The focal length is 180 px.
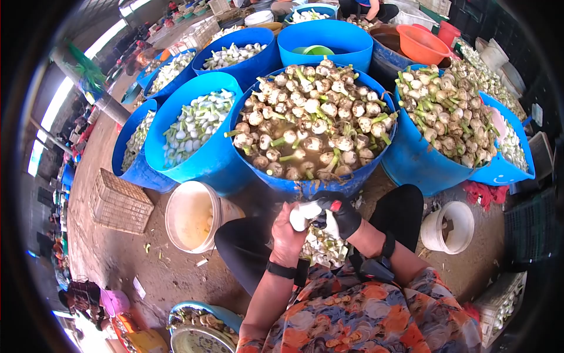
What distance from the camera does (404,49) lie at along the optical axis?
0.68 meters

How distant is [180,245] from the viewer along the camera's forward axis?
2.004ft

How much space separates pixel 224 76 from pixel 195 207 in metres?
0.65

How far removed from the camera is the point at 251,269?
16.17 inches

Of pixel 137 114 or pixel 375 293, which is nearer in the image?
pixel 375 293

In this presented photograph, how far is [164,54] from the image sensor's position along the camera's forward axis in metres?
1.01

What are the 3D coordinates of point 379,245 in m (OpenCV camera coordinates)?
(0.170, 0.131, 0.312)

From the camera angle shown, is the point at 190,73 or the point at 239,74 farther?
the point at 190,73

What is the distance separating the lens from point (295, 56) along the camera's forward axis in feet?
2.40

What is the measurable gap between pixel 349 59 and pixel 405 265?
2.737 feet

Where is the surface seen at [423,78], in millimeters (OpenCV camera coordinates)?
(518, -400, 493)

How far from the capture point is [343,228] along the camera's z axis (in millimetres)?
328

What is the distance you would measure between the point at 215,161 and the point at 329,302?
61.5cm

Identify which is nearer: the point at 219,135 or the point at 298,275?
the point at 298,275

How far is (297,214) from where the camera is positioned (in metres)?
0.36

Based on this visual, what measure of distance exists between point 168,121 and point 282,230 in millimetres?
890

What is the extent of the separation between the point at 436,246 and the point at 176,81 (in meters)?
1.68

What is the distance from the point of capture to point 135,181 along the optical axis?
0.73 m

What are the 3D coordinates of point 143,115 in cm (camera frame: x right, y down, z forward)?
(-107.4, -45.5, 88.4)

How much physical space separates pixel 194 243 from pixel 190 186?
0.878ft

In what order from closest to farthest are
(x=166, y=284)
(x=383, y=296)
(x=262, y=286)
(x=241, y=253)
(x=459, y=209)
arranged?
1. (x=383, y=296)
2. (x=262, y=286)
3. (x=241, y=253)
4. (x=459, y=209)
5. (x=166, y=284)

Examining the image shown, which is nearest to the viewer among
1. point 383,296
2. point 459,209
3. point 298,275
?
point 383,296

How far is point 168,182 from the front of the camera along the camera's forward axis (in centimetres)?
99.3
